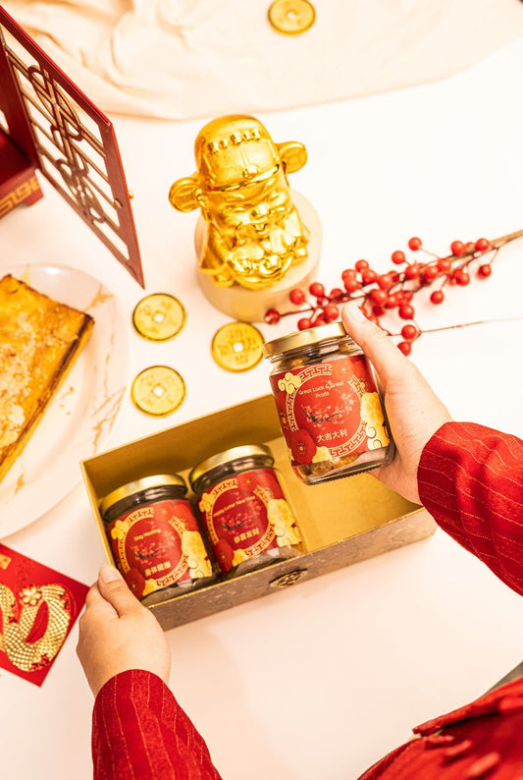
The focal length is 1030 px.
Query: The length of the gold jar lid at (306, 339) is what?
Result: 6 centimeters
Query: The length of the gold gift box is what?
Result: 29 centimeters
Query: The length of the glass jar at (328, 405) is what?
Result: 11 centimeters
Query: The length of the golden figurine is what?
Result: 14 centimeters
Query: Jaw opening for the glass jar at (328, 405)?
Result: 7 centimeters
